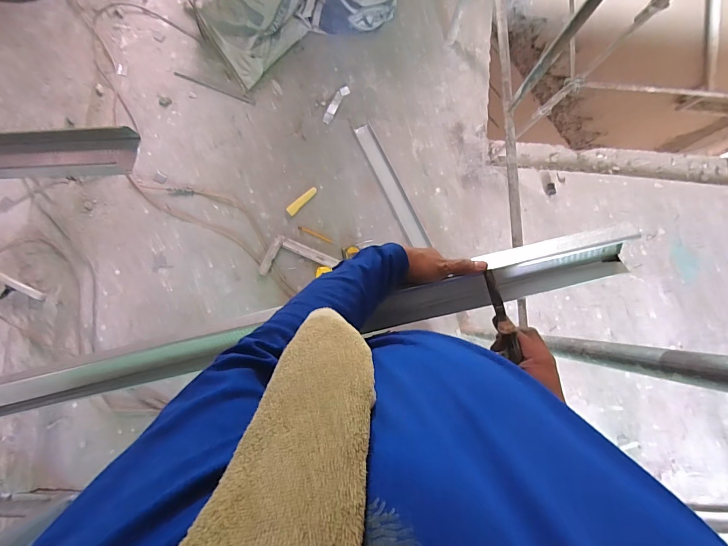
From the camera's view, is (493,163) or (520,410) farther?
(493,163)

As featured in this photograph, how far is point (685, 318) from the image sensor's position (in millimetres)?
1312

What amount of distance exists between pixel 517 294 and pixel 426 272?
180 millimetres

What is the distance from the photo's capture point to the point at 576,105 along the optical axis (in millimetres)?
2340

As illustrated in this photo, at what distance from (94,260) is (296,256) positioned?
68.3 centimetres

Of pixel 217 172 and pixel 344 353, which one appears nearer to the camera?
pixel 344 353

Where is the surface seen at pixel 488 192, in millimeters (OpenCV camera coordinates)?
(465, -301, 1367)

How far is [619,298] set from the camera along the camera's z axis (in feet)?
4.392

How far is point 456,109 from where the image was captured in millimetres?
1370

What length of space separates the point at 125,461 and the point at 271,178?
1238 millimetres

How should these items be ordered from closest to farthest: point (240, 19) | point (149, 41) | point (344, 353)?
point (344, 353), point (240, 19), point (149, 41)

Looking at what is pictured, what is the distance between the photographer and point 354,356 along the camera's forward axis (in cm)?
24.6

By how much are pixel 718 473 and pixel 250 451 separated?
1847 mm

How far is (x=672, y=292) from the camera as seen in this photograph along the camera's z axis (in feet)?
4.343

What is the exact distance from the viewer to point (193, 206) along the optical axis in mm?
1300

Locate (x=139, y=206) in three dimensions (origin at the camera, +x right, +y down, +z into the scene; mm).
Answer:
(-784, -234, 1279)

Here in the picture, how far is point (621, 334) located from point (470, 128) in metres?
0.930

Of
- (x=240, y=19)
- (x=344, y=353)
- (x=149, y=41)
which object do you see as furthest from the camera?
(x=149, y=41)

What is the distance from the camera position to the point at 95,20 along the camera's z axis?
135.3cm

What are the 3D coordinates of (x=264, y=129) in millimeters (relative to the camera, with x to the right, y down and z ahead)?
(-369, -530, 1355)

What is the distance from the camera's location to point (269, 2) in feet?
3.924

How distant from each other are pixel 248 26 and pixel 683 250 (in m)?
1.726
